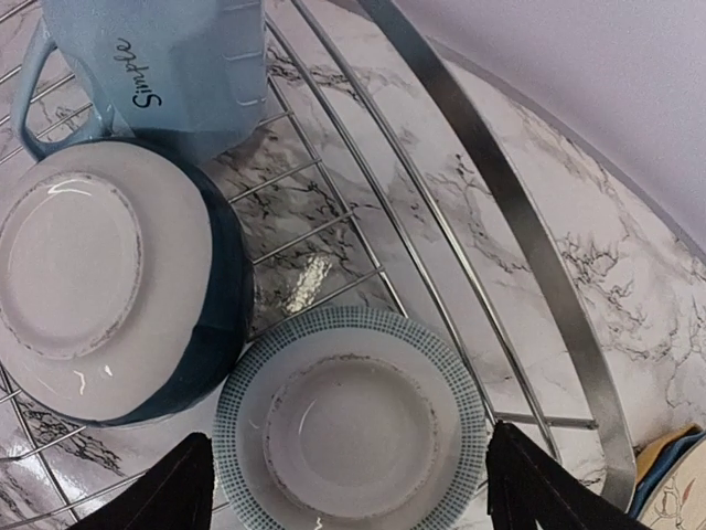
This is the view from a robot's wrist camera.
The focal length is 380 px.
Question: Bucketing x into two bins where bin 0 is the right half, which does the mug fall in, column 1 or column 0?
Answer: column 1

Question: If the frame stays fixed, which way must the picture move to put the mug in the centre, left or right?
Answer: right

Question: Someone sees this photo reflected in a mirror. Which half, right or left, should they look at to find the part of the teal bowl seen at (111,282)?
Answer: right

